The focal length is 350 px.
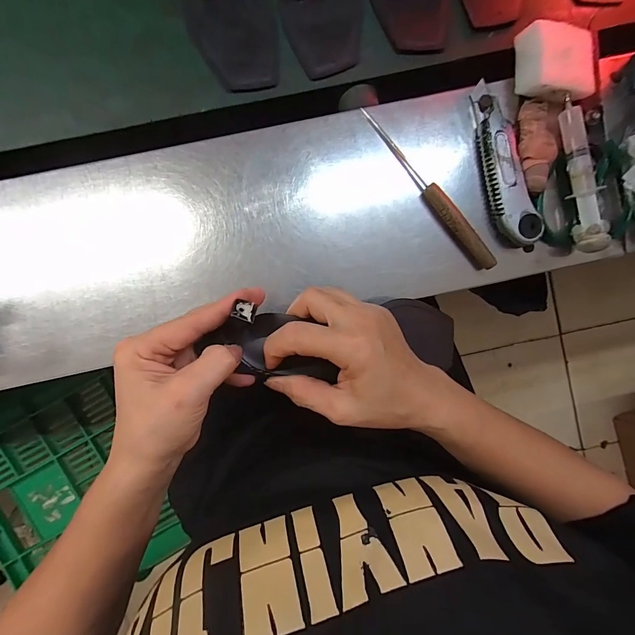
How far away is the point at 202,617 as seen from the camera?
176 mm

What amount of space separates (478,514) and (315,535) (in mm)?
95

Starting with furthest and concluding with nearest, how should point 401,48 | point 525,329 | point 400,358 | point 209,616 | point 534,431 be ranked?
point 525,329 > point 401,48 > point 534,431 > point 400,358 > point 209,616

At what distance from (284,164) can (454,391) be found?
26.1cm

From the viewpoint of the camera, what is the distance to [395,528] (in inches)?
7.73

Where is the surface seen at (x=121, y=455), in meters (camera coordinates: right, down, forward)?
(-0.123, 0.087, 0.222)

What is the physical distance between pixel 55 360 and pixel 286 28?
40.8 centimetres

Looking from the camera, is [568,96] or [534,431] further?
[568,96]

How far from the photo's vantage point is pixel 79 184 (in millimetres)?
342

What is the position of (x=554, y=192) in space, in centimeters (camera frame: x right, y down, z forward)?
(25.0, -13.1, 37.2)

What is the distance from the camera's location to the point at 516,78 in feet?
1.128

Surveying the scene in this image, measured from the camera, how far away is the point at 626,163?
0.350m

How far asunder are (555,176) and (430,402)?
29.5 cm

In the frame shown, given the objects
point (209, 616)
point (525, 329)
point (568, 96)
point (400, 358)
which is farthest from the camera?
point (525, 329)

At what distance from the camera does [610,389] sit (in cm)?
122.1

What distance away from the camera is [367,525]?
7.95 inches

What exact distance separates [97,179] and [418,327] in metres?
0.344

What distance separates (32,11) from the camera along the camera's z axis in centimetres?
35.4

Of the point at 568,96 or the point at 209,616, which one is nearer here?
the point at 209,616

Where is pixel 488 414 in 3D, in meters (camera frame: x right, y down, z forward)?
(0.130, 0.074, 0.270)

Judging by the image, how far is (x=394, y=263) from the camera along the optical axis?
0.354 meters

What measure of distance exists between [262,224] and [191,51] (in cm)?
19.5

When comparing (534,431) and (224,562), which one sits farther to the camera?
(534,431)
